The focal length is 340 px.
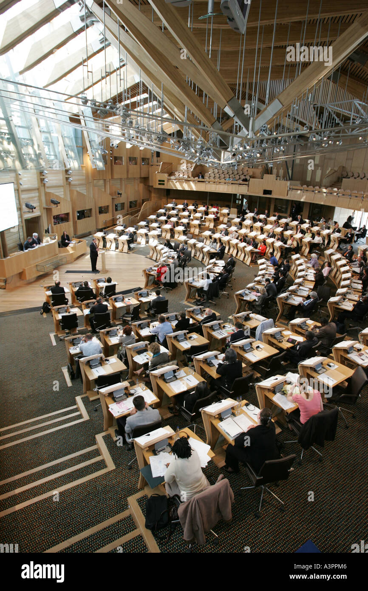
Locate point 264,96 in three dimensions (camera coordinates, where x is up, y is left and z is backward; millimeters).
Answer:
(12374, -5032, -20984)

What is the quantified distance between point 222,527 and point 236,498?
527mm

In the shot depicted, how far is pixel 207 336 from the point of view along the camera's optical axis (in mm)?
8602

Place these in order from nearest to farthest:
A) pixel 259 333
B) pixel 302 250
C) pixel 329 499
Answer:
pixel 329 499 < pixel 259 333 < pixel 302 250

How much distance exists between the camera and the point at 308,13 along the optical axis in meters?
6.31

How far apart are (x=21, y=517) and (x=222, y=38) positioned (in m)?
11.0

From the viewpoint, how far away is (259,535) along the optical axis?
4.41 metres

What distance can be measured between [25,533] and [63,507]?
0.52 meters

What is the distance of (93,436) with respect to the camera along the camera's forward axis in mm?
6086

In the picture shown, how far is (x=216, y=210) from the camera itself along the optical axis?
23812 millimetres

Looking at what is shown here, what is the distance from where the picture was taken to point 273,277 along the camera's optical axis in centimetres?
1213

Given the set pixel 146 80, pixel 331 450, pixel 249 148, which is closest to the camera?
pixel 331 450

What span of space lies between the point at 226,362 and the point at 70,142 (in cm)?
1880

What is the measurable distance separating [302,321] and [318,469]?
4.24 meters

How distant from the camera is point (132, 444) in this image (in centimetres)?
573

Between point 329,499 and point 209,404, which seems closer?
point 329,499

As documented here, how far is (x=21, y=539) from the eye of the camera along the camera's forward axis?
4.29 metres

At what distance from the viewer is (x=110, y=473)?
5.30 meters

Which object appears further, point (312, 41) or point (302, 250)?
point (302, 250)

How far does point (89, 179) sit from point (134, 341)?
17.7 m

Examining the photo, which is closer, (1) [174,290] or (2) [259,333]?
(2) [259,333]

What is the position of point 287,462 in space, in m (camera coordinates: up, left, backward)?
(-2.19, -1.35, -4.43)

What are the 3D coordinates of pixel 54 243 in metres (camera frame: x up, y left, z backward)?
(2.45, 6.16, -16.02)
